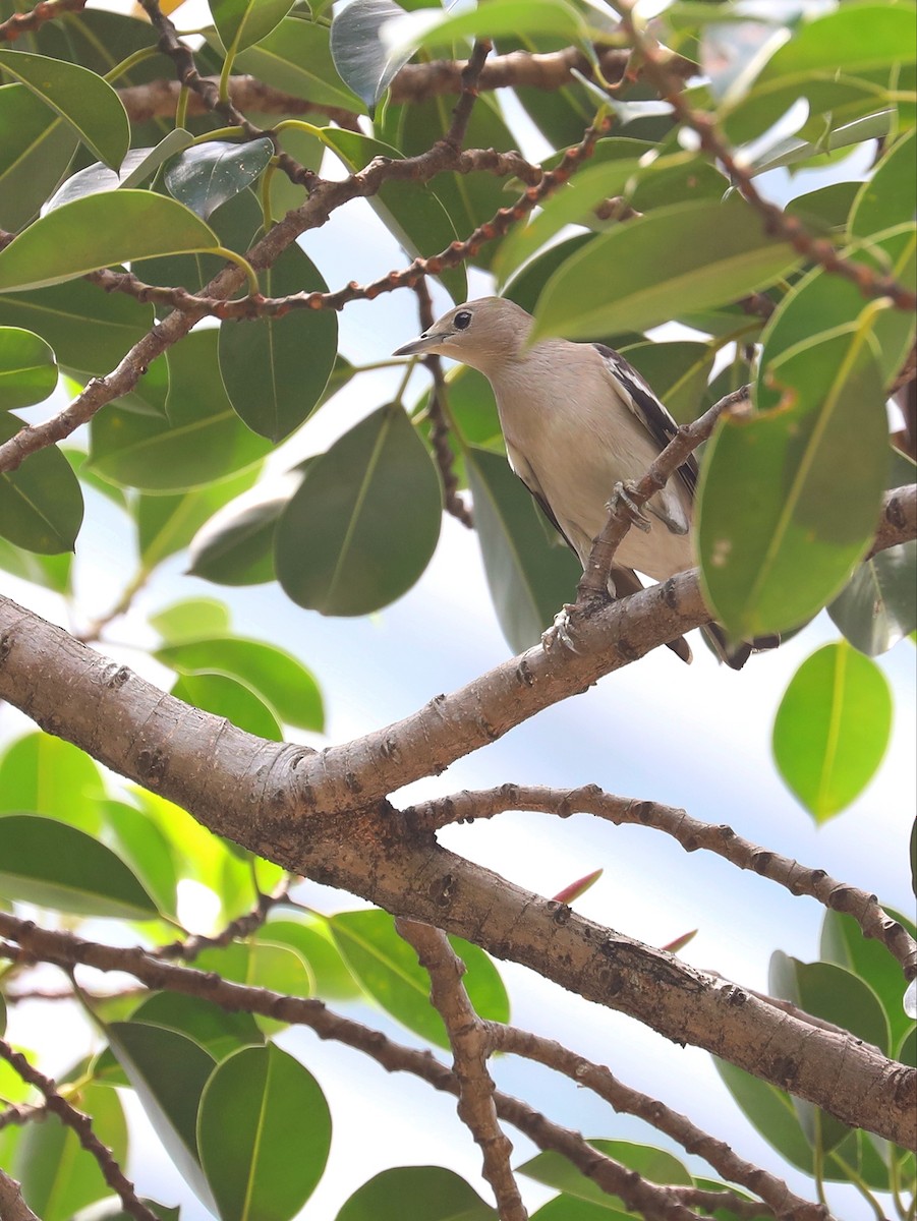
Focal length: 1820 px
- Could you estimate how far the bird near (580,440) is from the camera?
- 66.0 cm.
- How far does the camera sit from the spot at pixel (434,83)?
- 53.5 cm.
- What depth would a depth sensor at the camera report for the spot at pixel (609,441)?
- 65.9 cm.
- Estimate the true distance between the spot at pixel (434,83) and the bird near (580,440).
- 16.4 cm.
